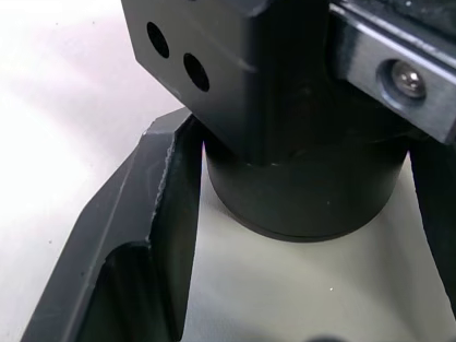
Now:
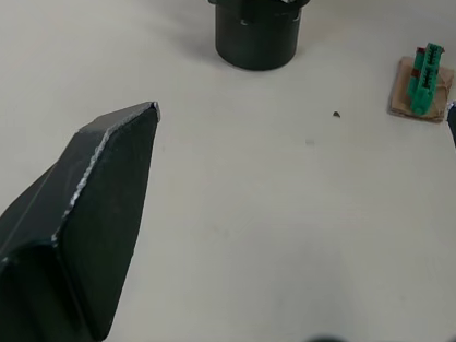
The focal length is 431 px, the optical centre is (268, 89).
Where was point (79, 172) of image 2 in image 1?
on the gripper
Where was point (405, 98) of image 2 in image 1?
out of view
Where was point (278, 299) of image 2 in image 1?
out of view
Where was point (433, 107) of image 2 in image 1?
out of view
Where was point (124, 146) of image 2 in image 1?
on the gripper
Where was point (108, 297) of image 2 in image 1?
on the gripper
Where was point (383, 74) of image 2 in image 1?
out of view
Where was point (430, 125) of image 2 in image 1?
out of view
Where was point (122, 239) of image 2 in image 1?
on the gripper
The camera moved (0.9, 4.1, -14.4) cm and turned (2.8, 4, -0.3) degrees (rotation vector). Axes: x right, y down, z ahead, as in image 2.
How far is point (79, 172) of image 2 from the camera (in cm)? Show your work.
Same point in image 1: it moves with the camera, so can't triangulate
Depth by eye ≈ 6.6 cm
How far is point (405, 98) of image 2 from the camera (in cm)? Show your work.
Same point in image 1: out of view, so can't triangulate
Depth by eye ≈ 22.6 cm
